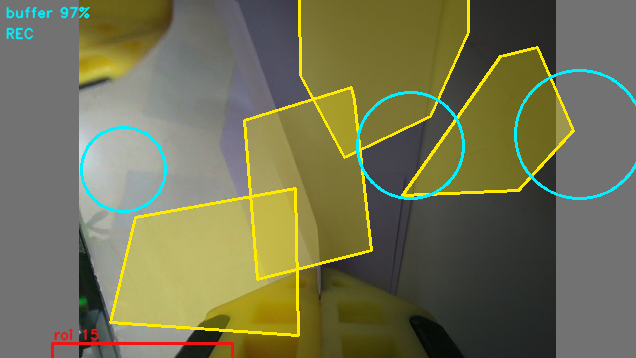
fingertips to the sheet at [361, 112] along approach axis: 26 millimetres.
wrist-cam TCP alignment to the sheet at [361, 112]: Right by 13 millimetres and up by 49 millimetres.
